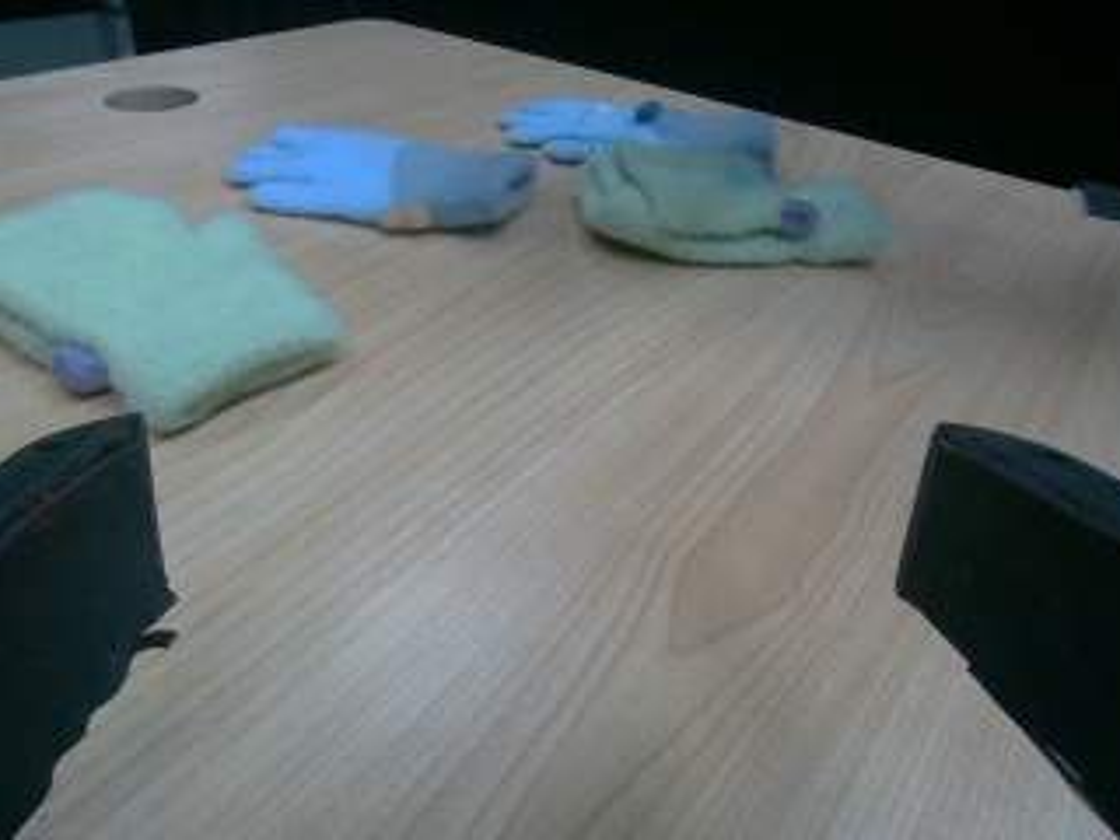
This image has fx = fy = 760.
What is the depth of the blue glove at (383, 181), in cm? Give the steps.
True size ≈ 12.4 cm
Opposite edges: (241, 161), (525, 201)
Apparent size = √((525 − 241)² + (201 − 161)²) = 287 px
Distance = focal length × true size ÷ apparent size = 760 × 12.4 ÷ 287 = 32.8 cm
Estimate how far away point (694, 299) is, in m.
0.265
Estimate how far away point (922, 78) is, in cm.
43.6
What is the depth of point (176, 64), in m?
0.474
